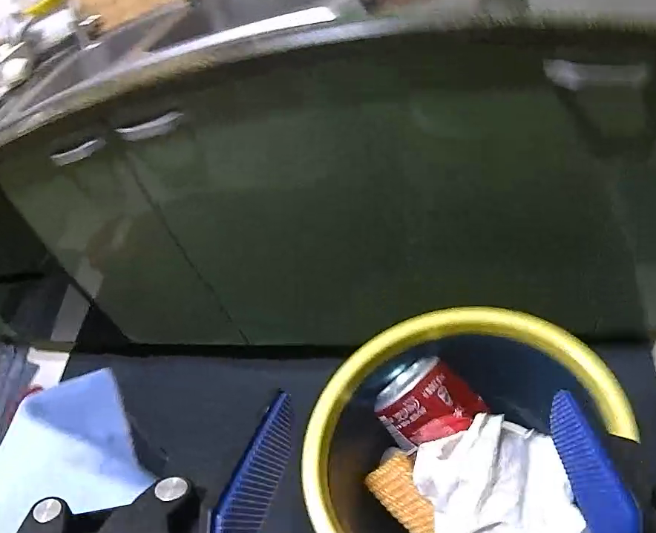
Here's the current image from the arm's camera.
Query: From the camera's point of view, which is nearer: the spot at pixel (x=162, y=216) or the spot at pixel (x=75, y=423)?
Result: spot at pixel (x=75, y=423)
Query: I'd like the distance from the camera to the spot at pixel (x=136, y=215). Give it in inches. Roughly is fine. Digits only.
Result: 32
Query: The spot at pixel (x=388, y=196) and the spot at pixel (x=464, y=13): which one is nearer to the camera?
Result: spot at pixel (x=464, y=13)
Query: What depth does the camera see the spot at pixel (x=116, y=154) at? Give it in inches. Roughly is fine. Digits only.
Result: 27
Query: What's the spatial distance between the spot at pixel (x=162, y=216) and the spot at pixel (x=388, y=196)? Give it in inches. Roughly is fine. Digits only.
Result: 16
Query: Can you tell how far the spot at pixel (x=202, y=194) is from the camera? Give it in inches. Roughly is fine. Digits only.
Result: 29
